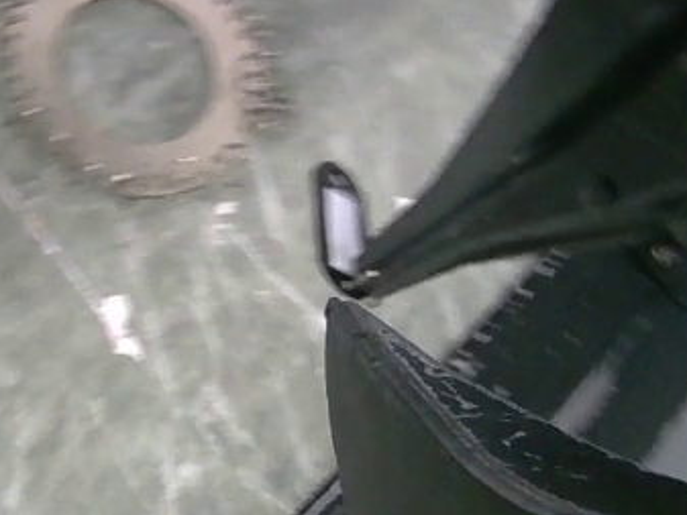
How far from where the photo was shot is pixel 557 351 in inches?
20.36

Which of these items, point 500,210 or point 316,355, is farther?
point 316,355

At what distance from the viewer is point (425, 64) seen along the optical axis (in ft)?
1.736

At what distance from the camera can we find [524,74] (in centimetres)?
20.2

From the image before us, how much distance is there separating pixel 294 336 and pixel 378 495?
13.22 inches

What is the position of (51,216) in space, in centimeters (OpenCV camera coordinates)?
(-13.9, -1.9, 40.3)

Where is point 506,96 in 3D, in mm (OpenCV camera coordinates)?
(36, -37, 208)

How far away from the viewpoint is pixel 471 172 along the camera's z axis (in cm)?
22.2

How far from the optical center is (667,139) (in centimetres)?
18.9

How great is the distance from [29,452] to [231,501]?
0.097 metres

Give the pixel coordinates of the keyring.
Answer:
(131, 66)

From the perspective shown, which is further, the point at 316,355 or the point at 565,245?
the point at 316,355

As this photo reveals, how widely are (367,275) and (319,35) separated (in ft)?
0.921

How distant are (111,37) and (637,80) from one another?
31.6 centimetres

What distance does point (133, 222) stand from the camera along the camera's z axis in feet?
1.384

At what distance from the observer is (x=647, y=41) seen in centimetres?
18.1

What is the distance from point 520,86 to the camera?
204 millimetres
